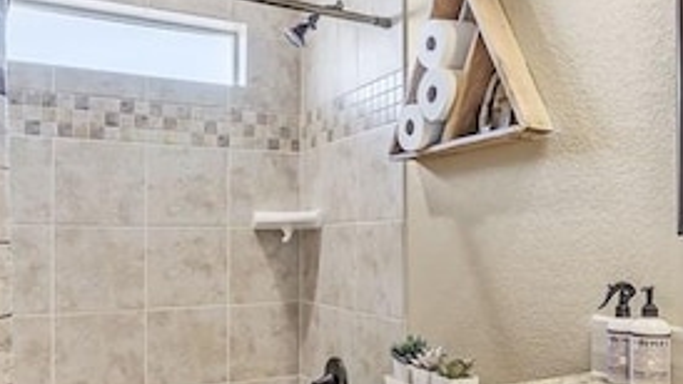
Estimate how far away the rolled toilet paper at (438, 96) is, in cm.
150.6
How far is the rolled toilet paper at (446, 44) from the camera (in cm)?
151.7
